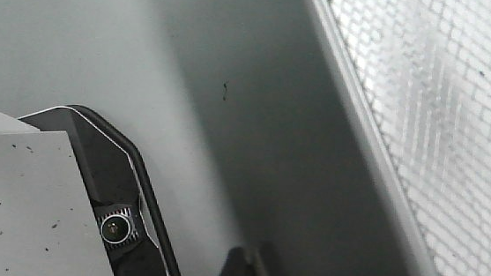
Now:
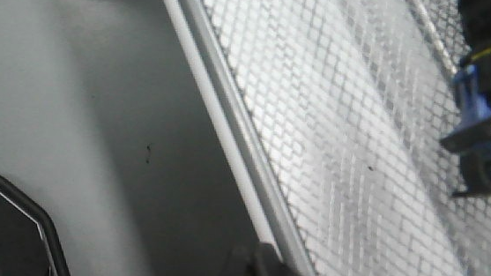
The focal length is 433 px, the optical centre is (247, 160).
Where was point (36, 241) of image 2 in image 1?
[127, 170]
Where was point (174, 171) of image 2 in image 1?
[249, 108]
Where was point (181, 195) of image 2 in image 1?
[256, 131]
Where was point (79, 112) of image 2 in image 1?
[160, 51]
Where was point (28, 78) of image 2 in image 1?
[113, 18]
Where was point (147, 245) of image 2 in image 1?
[225, 178]
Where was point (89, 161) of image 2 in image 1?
[170, 98]
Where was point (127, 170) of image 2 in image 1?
[205, 107]
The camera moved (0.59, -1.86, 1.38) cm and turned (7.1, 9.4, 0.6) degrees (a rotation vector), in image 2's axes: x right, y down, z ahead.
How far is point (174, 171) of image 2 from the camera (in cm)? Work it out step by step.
Same point in image 1: (249, 108)
Lens distortion: small
Corrected for the turn = (249, 108) rotated by (-7.1, -9.4, -0.6) degrees = (177, 162)
Parallax in y = 162 - 171 = -9 px, too small to triangulate
Depth by eye: about 93.4 cm
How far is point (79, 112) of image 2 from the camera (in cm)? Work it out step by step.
Same point in image 1: (160, 51)
Lens distortion: small
Corrected for the turn = (160, 51) rotated by (-7.1, -9.4, -0.6) degrees = (85, 104)
Parallax in y = 104 - 112 = -8 px, too small to triangulate
Depth by eye: about 93.3 cm
